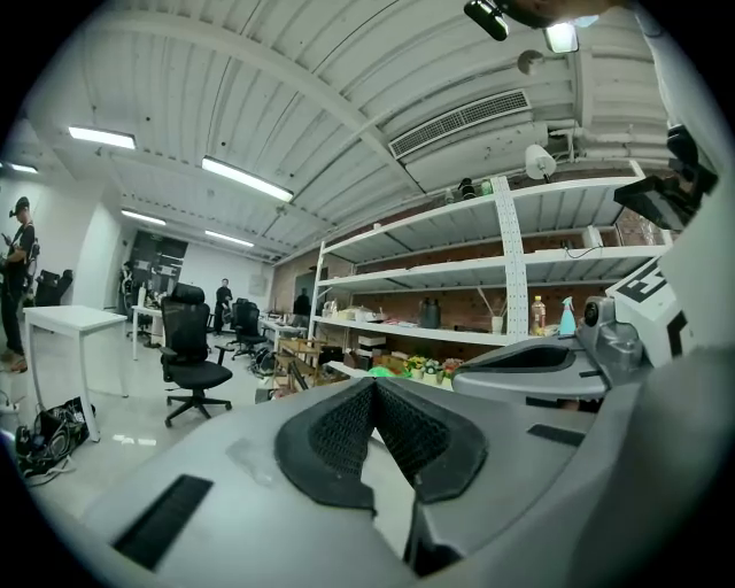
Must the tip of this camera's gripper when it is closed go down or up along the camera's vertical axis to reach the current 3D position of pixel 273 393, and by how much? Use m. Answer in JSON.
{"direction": "down", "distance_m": 0.707}

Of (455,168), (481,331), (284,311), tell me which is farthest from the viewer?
(284,311)

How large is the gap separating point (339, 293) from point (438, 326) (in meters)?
1.946

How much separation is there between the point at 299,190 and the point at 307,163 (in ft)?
1.886

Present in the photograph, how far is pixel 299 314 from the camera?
112.87 inches

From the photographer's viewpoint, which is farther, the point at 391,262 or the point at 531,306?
the point at 391,262

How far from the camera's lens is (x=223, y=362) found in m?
2.331

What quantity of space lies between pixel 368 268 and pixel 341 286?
20.99 inches

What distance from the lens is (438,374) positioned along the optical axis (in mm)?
1164

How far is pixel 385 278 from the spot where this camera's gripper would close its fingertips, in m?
1.409

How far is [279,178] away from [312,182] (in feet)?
1.632

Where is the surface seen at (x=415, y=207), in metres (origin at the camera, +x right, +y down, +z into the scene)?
(0.569, -1.129, 2.080)

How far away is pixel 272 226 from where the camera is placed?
11.850ft

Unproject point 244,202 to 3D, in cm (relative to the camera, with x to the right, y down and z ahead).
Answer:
(-240.3, -173.9, 263.8)

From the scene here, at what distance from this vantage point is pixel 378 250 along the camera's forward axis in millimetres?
2019

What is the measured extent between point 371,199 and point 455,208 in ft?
6.173

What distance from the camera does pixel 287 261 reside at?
493.7 centimetres

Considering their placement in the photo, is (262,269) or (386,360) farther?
(262,269)

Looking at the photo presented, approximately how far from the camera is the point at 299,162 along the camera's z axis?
1825 mm

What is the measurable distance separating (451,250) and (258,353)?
9.994 feet

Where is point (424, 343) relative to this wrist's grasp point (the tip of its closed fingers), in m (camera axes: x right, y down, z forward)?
(0.538, 0.457, 1.601)

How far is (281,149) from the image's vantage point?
5.241 ft

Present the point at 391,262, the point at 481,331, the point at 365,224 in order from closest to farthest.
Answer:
the point at 481,331
the point at 391,262
the point at 365,224

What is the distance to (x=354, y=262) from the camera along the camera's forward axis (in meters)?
2.557

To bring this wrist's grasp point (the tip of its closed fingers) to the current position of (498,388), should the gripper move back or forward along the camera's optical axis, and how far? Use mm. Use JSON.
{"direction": "back", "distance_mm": 24}

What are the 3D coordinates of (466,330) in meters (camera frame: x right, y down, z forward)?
(0.562, 0.211, 0.939)

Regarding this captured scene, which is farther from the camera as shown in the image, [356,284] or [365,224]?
[365,224]
